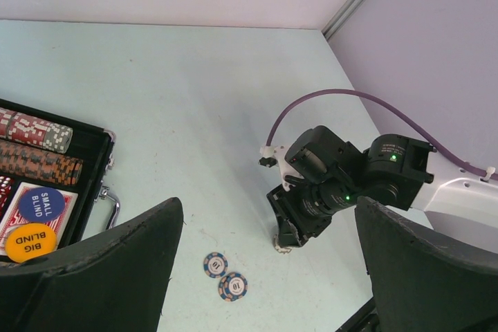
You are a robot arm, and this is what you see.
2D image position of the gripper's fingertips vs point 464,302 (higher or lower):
higher
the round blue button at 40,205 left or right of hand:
left
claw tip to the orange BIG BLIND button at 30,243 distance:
36.4 centimeters
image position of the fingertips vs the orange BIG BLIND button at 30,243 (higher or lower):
higher
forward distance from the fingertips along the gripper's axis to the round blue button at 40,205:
12.1 centimeters
